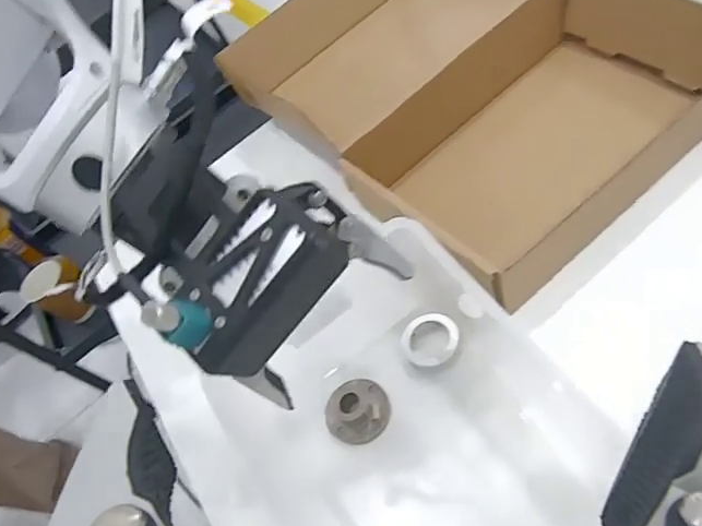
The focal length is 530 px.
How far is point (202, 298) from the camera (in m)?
0.186
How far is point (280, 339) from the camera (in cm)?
20.1
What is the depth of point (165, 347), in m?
0.516
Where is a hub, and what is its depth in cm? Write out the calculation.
Location: (358, 414)
Endpoints: (333, 437), (381, 389)
Size in the image = √((381 - 333)² + (437 - 389)²) = 68 px
Real size ≈ 5.4 cm
Depth = focal length · real size / size in the image = 530 · 5.4 / 68 = 42.1 cm
